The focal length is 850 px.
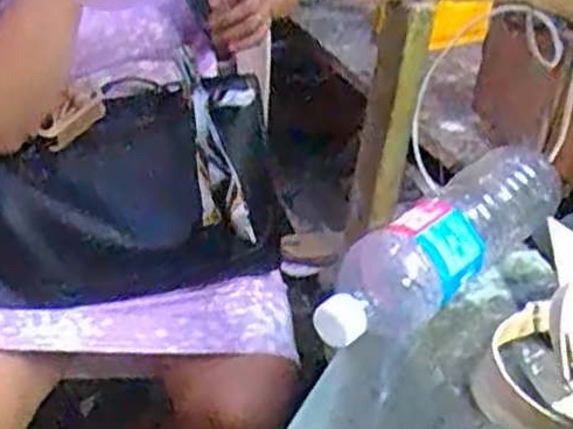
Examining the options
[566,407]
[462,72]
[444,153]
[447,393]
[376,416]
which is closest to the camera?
[566,407]

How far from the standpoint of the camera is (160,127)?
41.90 inches

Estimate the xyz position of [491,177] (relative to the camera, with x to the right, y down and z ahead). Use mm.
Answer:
(175, -31, 720)

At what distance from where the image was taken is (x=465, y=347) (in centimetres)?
62.5

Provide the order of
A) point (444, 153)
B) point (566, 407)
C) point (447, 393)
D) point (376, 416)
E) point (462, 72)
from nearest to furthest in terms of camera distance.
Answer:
point (566, 407) < point (447, 393) < point (376, 416) < point (444, 153) < point (462, 72)

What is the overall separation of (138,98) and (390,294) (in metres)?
0.50

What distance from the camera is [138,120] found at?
1.03 metres

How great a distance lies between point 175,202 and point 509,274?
0.58 m

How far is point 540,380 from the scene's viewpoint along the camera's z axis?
1.991 feet

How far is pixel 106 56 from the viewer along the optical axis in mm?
927

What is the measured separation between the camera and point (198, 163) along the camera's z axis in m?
1.08

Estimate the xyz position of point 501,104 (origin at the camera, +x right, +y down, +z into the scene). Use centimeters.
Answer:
(21.7, -11.1, 85.4)

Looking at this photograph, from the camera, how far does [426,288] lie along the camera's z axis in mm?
604

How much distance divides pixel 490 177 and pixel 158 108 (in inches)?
18.64

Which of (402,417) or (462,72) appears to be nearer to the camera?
(402,417)

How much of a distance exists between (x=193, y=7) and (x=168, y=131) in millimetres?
188

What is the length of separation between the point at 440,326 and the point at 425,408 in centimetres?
6.1

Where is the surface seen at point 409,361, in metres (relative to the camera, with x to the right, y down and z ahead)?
(0.090, 0.109, 0.623)

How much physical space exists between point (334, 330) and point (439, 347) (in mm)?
92

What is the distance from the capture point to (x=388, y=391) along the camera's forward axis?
659 millimetres

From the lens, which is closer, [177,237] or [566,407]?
[566,407]

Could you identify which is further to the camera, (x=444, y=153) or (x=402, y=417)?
(x=444, y=153)

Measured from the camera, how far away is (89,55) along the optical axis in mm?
917
